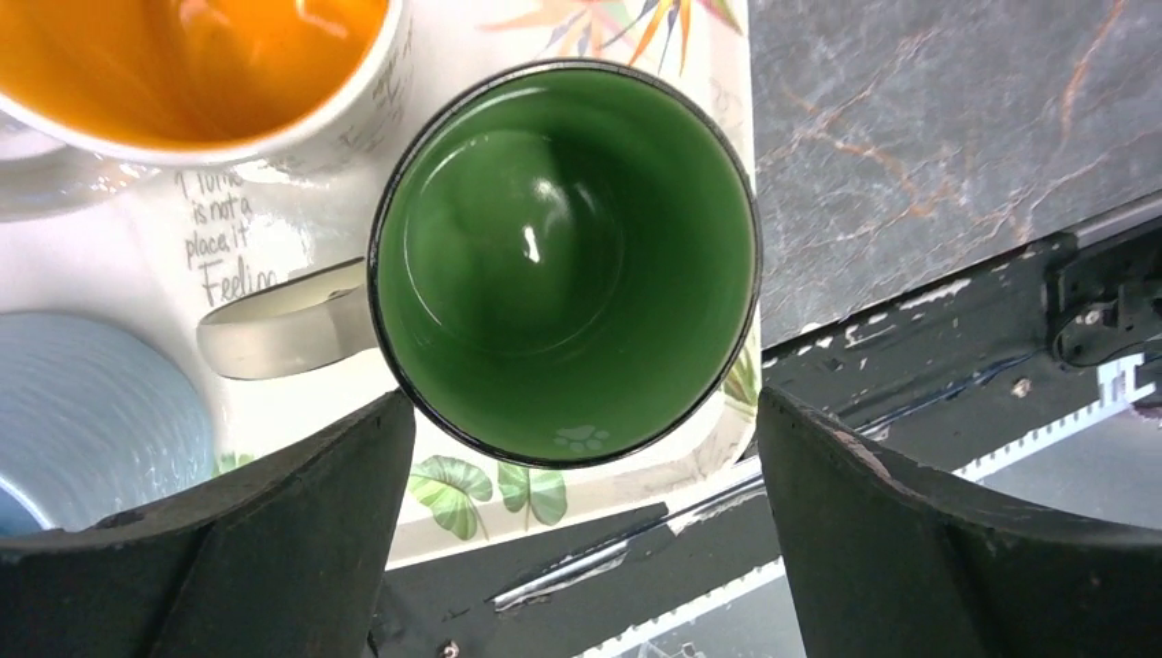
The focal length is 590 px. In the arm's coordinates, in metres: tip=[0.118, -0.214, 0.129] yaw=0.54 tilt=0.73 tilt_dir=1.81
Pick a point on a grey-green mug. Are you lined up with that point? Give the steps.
Grey-green mug: pixel (550, 288)
Going straight down, the gripper lands at: (532, 344)
Gap right in the picture ≈ 0.007 m
Gap up in the picture ≈ 0.020 m
Picture right, in the arm's axes = (cos(yaw), sin(yaw)) = (cos(0.54), sin(0.54)) = (0.858, 0.514)
Picture up, in the arm's axes = (-sin(yaw), cos(yaw)) = (-0.514, 0.858)
Move = gap right * picture right + gap up * picture up = 0.007 * (0.858, 0.514) + 0.020 * (-0.514, 0.858) = (-0.004, 0.021) m
Target = tip + move = (0.118, -0.214) + (-0.004, 0.021) = (0.114, -0.193) m
Length of the move = sqrt((-0.004)^2 + 0.021^2) = 0.021 m
Lined up (within 0.02 m)? 0.021 >= 0.02, so no
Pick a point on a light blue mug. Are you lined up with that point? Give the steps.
Light blue mug: pixel (107, 432)
Going straight down, the gripper lands at: (532, 344)
Gap right in the picture ≈ -0.132 m
Gap up in the picture ≈ -0.016 m
Picture right, in the arm's axes = (cos(yaw), sin(yaw)) = (cos(0.54), sin(0.54)) = (0.858, 0.514)
Picture up, in the arm's axes = (-sin(yaw), cos(yaw)) = (-0.514, 0.858)
Move = gap right * picture right + gap up * picture up = -0.132 * (0.858, 0.514) + (-0.016) * (-0.514, 0.858) = (-0.105, -0.082) m
Target = tip + move = (0.118, -0.214) + (-0.105, -0.082) = (0.013, -0.296) m
Length of the move = sqrt((-0.105)^2 + (-0.082)^2) = 0.133 m
Lined up (within 0.02 m)? 0.133 >= 0.02, so no
